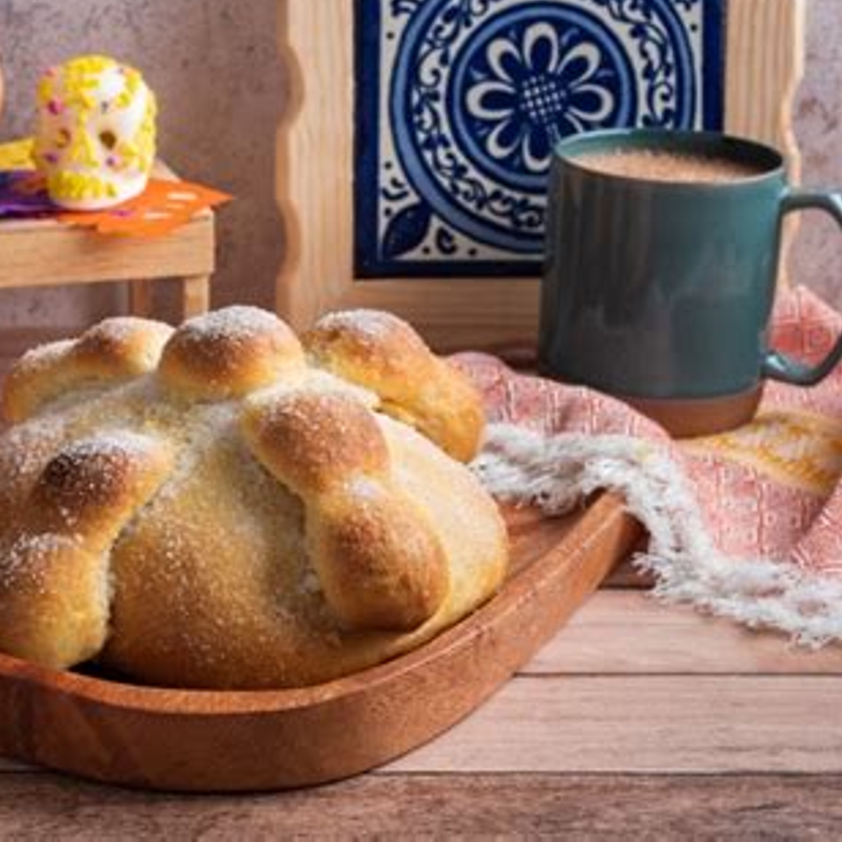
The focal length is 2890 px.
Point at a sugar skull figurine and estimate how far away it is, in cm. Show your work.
Pixel: (94, 132)
Opposite edges: (94, 56), (94, 209)
Span in the image = 209 − 56 = 153 px
Real span ≈ 6.3 cm
Depth = focal length × real span ÷ span in the image = 2890 × 6.3 ÷ 153 = 119.0 cm
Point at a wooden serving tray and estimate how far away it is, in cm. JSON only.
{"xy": [192, 723], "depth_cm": 90.5}
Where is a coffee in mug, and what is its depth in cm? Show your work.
Pixel: (676, 272)
Opposite edges: (610, 132), (744, 422)
Span in the image = √((744 − 610)² + (422 − 132)²) = 319 px
Real span ≈ 12.7 cm
Depth = focal length × real span ÷ span in the image = 2890 × 12.7 ÷ 319 = 115.1 cm
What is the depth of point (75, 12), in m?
1.317
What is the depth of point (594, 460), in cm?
107.9
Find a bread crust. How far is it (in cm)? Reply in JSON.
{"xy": [225, 501], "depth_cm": 95.2}
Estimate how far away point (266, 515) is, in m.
0.951
